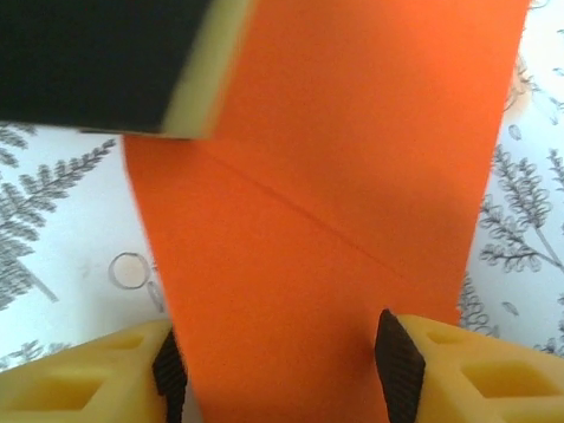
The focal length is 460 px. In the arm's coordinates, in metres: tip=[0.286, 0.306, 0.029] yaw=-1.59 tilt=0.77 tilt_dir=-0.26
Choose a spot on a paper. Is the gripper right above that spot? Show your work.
Paper: at (348, 186)
Going straight down, the gripper lands at: (281, 336)
Gap right in the image ≈ 0.017 m
Gap up in the image ≈ 0.033 m
Image right, in the arm's axes = (cos(yaw), sin(yaw)) = (cos(-1.59), sin(-1.59)) = (-0.019, -1.000)
Image up, in the arm's axes = (-sin(yaw), cos(yaw)) = (1.000, -0.019)
Move = gap right · image right + gap up · image up = 0.017 · (-0.019, -1.000) + 0.033 · (1.000, -0.019) = (0.033, -0.018) m
New position = tip + move = (0.286, 0.306) + (0.033, -0.018) = (0.319, 0.288) m
Distance to move = √(0.033² + (-0.018)²) = 0.038 m
Lined up (within 0.02 m)? 0.038 ≥ 0.02, so no
